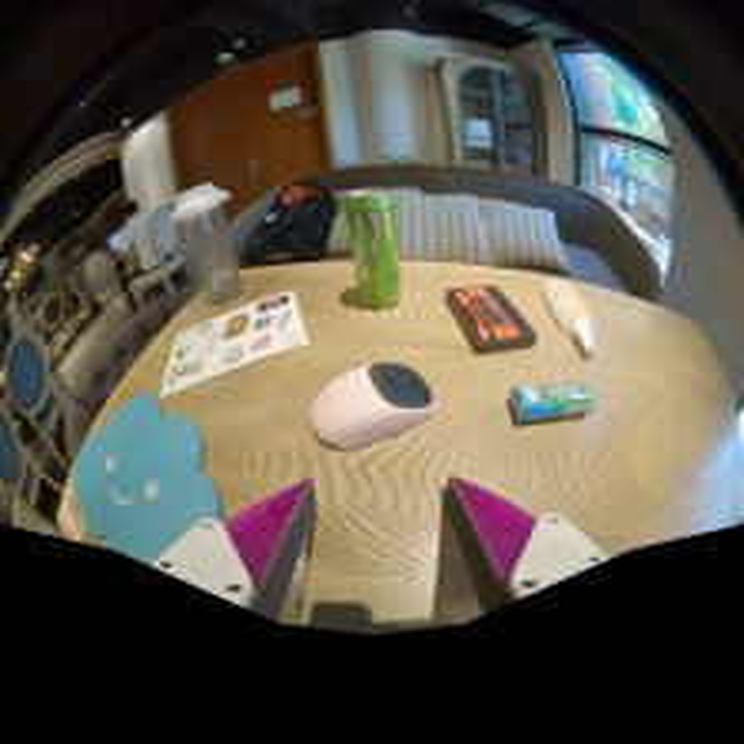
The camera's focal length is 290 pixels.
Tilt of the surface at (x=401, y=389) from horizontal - 24°
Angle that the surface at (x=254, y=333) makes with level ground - 1°
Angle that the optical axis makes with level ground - 45°
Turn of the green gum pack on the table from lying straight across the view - 4°
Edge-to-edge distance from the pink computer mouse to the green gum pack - 0.067 meters
